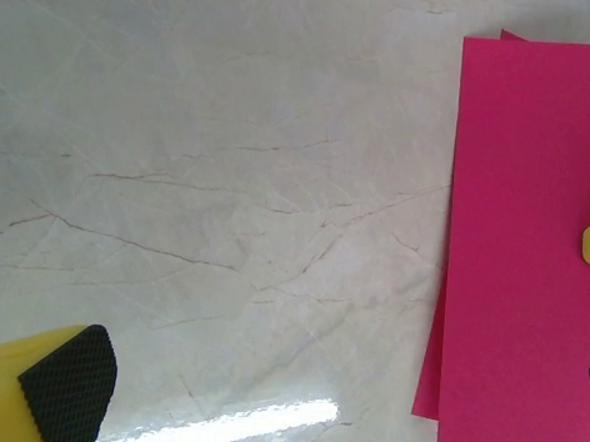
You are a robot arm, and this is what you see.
Tell me the along-axis distance from the gripper's tips to the paper @ (541, 239).
11.5 cm.
how far left-right is the paper @ (541, 239) relative to the hand
Right 8.8 cm.
